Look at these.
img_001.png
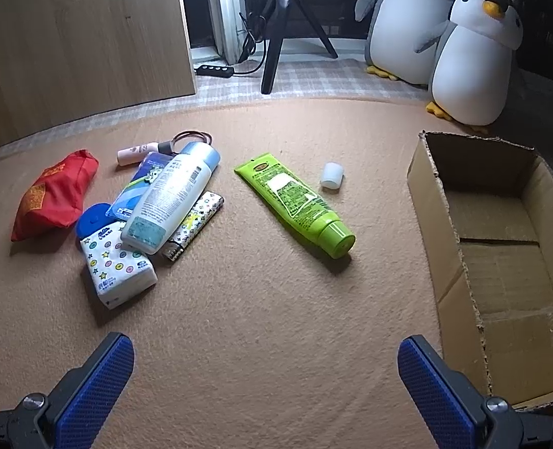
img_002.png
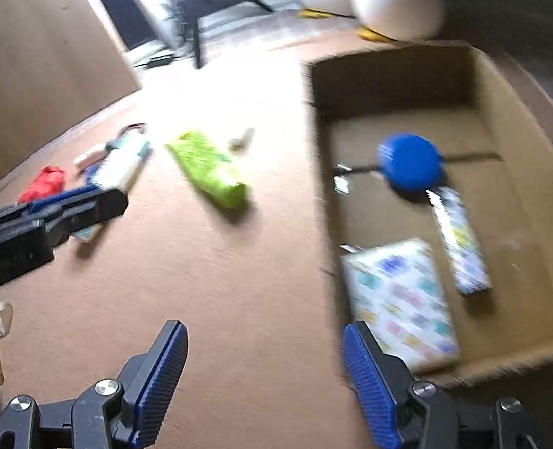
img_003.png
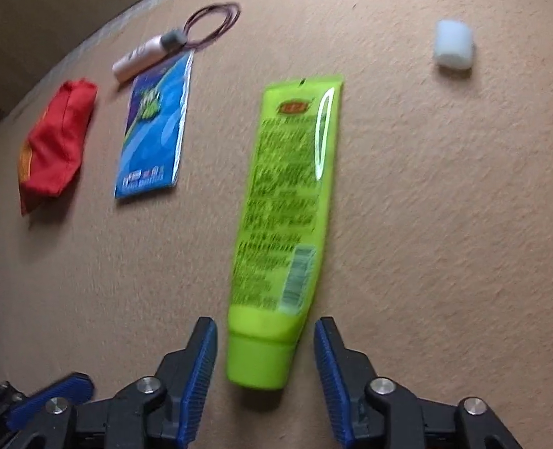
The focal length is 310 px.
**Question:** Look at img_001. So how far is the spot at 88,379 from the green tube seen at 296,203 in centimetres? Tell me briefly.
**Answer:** It's about 24.5 centimeters.

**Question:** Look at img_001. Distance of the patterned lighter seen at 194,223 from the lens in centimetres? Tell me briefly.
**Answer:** Close to 29.0 centimeters.

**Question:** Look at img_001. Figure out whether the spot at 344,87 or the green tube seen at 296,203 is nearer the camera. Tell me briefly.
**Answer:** The green tube seen at 296,203 sits closer.

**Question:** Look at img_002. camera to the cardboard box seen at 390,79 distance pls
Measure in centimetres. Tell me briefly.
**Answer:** Around 26.2 centimeters.

